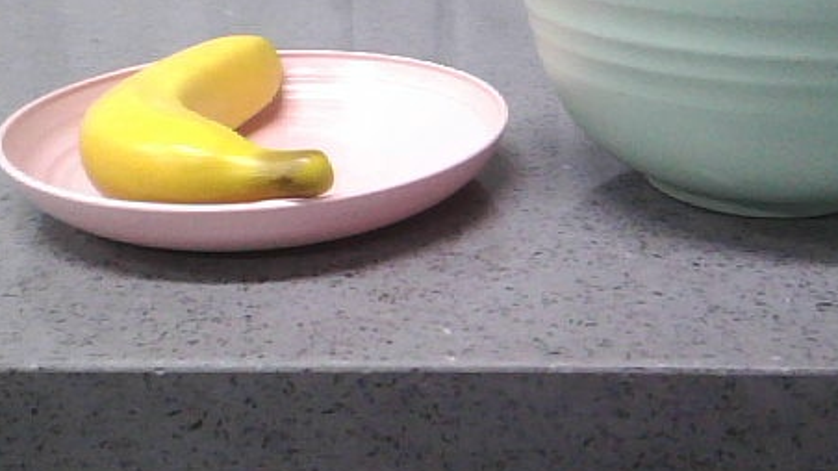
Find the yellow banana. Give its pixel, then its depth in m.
(171, 132), 0.285 m
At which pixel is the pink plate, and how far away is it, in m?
(401, 128), 0.429 m
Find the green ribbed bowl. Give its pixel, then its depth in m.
(744, 62), 0.270 m
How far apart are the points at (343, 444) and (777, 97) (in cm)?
16.4
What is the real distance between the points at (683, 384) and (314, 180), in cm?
12.4
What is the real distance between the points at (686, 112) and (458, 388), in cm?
11.3
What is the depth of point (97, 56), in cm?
87.4
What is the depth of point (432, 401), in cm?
25.5
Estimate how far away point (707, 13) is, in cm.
26.7
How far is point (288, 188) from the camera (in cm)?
27.9
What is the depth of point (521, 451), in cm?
26.1
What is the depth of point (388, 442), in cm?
26.1
